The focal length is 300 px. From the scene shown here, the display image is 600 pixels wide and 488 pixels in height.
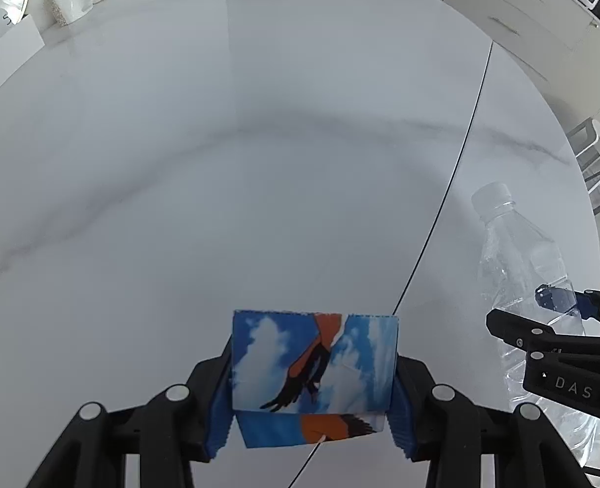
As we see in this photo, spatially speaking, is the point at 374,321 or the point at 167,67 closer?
the point at 374,321

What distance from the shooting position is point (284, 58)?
274 mm

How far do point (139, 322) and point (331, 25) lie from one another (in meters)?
0.382

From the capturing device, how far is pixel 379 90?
0.266 meters

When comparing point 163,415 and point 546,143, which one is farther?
point 546,143

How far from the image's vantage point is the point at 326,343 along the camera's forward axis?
8.3 cm

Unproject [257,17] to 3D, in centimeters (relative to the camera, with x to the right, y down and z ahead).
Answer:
(-5.7, -29.3, 31.0)

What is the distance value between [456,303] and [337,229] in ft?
0.329

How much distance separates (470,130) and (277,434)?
1.021ft

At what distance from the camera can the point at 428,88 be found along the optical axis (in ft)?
0.912

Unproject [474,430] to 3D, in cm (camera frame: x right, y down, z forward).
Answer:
(4.2, 4.5, 5.4)

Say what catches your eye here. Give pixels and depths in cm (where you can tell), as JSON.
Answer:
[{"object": "bottle", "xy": [519, 259]}, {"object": "small blue carton", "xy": [314, 362], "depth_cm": 8.2}, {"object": "white marble table", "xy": [216, 165], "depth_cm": 21.7}, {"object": "white mug", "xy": [68, 0]}]

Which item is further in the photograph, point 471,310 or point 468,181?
point 468,181

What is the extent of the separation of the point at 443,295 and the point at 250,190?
155 millimetres

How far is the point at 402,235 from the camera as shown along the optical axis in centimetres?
20.8

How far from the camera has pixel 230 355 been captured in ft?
0.298

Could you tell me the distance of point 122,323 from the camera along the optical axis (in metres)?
0.169

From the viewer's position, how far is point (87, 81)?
0.255 metres
